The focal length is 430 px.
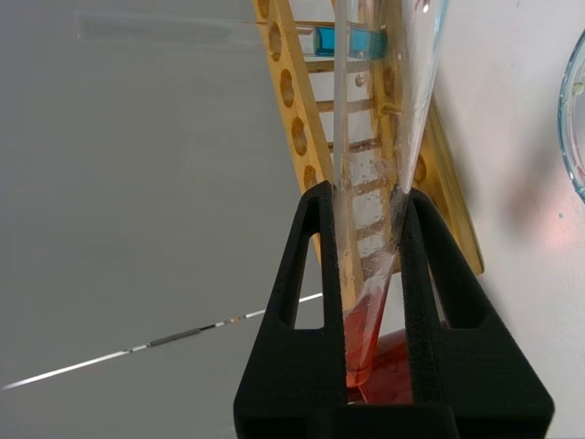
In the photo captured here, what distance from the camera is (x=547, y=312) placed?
210 mm

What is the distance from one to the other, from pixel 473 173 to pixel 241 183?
264 mm

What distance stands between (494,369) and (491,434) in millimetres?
10

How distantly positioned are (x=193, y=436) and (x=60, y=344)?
0.143 meters

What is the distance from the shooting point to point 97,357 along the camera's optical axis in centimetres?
39.3

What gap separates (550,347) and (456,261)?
0.530ft

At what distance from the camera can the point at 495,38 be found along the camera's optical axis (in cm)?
20.7

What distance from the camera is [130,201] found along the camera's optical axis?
0.420 metres

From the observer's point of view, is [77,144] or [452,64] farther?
[77,144]

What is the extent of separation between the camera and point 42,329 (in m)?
0.387

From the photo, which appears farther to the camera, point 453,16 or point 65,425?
point 65,425

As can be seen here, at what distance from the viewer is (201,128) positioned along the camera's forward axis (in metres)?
0.448

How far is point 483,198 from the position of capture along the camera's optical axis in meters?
0.236

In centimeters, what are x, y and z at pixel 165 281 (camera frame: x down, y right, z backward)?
(5.9, -11.9, -41.6)

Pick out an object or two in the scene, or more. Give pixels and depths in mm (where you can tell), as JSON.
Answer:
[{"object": "container", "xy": [572, 156], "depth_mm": 170}, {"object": "tube", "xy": [377, 136]}]

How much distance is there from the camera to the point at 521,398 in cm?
6.5

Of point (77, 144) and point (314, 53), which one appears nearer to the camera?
point (314, 53)

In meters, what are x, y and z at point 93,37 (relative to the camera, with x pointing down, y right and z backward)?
(-0.180, -0.195, -0.433)
